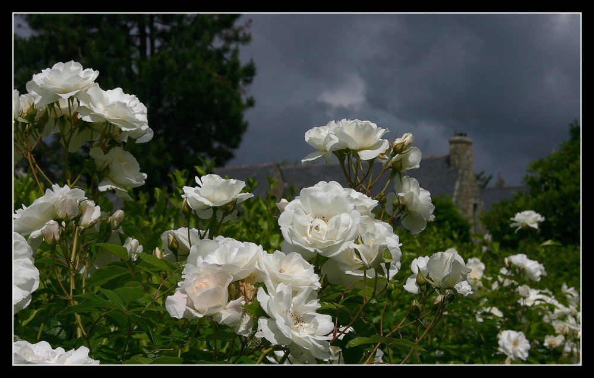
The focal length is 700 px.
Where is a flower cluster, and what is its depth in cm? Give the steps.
Position in the image: (84, 121)
Edge pixels: (27, 85), (146, 175)
Apparent size = √((146 − 27)² + (175 − 85)²) = 149 px
Real size ≈ 14.7 cm
Distance = focal length × real size ÷ apparent size = 700 × 14.7 ÷ 149 = 69.1 cm
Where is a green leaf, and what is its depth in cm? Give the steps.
Position in the image: (384, 341)
Edge pixels: (348, 341), (426, 351)
Apparent size = √((426 − 348)² + (351 − 341)²) = 79 px
Real size ≈ 7.1 cm
Distance = focal length × real size ÷ apparent size = 700 × 7.1 ÷ 79 = 62.9 cm
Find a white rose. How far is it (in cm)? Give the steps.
Position in the image: (49, 355)
Edge pixels: (13, 351), (98, 361)
Apparent size = √((98 − 13)² + (361 − 351)²) = 86 px
Real size ≈ 7.8 cm
Distance = focal length × real size ÷ apparent size = 700 × 7.8 ÷ 86 = 63.5 cm
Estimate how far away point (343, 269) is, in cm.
65.0
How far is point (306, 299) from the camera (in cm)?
63.4
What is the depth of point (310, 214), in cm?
64.8
